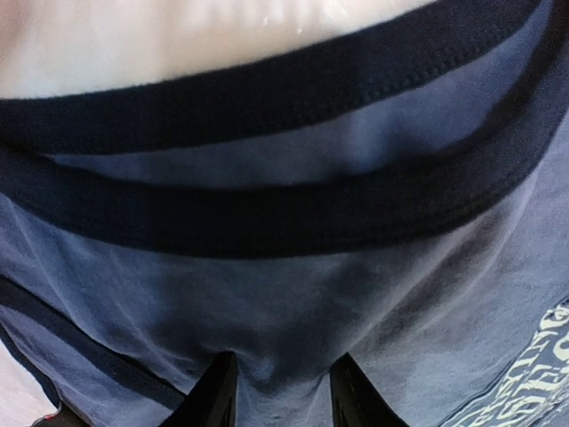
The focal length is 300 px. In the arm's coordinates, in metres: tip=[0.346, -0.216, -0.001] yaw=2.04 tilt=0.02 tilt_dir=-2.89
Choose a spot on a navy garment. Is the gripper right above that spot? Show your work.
Navy garment: pixel (354, 193)
Going straight down, the gripper lands at: (283, 365)
Offset right in the picture ≈ 0.016 m
Offset up in the picture ≈ 0.061 m
Picture right, in the arm's axes = (cos(yaw), sin(yaw)) = (cos(2.04), sin(2.04)) = (-0.452, 0.892)
Picture up, in the arm's axes = (-sin(yaw), cos(yaw)) = (-0.892, -0.452)
Move = offset right × picture right + offset up × picture up = 0.016 × (-0.452, 0.892) + 0.061 × (-0.892, -0.452) = (-0.062, -0.013) m
New position = tip + move = (0.346, -0.216) + (-0.062, -0.013) = (0.284, -0.229) m
Distance to move = √((-0.062)² + (-0.013)²) = 0.063 m
Lined up (within 0.02 m)? 0.063 ≥ 0.02, so no
